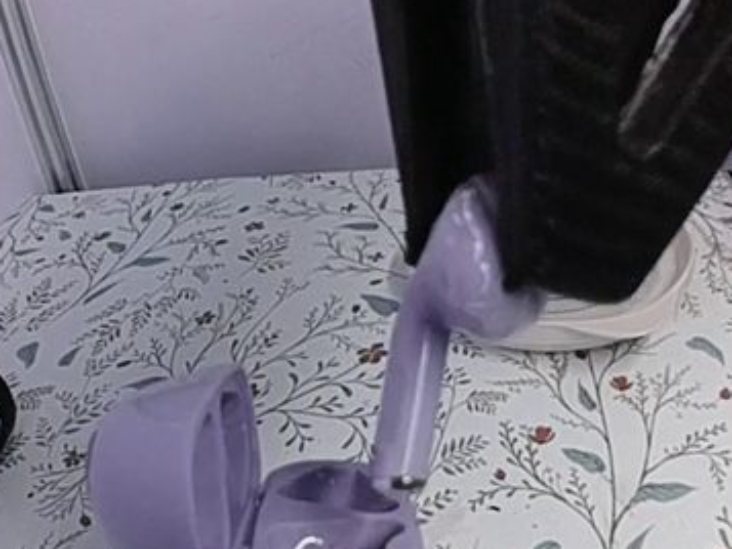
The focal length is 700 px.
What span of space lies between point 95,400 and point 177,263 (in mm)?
162

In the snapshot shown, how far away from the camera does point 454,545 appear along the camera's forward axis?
0.282 m

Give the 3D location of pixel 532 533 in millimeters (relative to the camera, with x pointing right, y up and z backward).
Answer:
(72, -111, -280)

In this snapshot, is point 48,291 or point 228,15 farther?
point 228,15

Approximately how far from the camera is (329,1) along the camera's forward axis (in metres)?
0.597

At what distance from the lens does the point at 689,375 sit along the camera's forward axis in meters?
0.343

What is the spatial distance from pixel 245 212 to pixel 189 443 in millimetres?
536

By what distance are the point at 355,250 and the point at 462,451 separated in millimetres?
216

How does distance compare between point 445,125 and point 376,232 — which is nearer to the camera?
point 445,125

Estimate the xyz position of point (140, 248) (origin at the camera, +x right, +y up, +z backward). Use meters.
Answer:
(-0.190, 0.022, -0.568)

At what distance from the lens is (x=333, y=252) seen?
51.1cm

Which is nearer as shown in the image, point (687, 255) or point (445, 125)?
point (445, 125)

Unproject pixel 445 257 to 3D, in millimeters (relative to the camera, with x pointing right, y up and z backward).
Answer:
(8, 2, -66)

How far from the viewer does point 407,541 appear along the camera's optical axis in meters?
0.074

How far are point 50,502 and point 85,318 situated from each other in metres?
0.182

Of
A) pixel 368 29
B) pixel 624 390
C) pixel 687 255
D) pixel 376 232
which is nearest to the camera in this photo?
pixel 624 390

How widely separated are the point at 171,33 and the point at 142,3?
44 mm

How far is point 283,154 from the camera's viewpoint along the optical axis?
69.3 centimetres

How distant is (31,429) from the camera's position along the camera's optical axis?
15.02 inches

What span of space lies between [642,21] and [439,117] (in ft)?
0.103

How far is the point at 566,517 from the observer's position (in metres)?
0.284

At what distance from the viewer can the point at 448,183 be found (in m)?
0.078

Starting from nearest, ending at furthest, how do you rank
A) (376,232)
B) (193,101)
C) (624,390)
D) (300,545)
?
(300,545)
(624,390)
(376,232)
(193,101)
